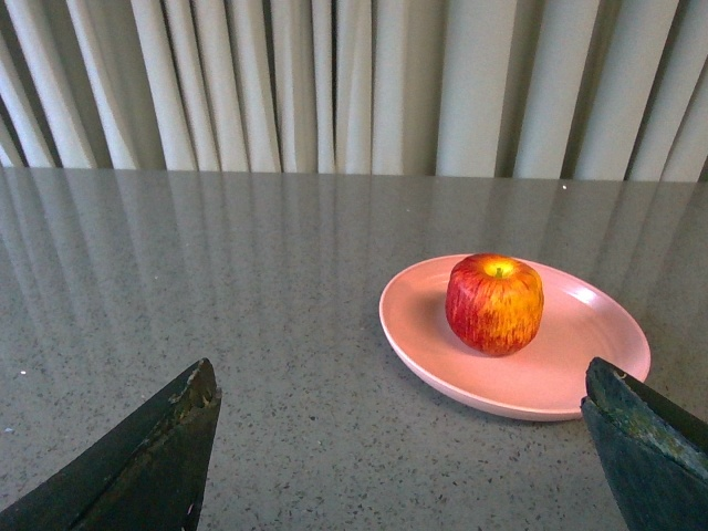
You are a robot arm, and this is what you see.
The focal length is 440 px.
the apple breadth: 2.6 inches
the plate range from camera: 12.8 inches
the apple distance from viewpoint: 11.7 inches
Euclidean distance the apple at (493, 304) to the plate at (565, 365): 3.3 inches
